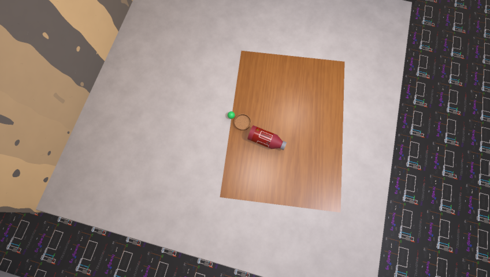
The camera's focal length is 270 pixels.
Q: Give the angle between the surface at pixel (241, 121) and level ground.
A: 0 deg
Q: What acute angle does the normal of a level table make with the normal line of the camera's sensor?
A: 16 deg
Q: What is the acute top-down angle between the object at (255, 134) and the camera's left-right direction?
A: 23 deg
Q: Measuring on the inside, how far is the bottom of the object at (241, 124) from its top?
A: 0.4 inches
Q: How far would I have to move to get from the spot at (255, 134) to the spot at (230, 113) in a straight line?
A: 4.8 inches
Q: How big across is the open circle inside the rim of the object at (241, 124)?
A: 2.3 inches
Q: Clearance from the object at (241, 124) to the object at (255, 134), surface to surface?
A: 0.5 inches
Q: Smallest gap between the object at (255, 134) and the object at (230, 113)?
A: 3.1 inches
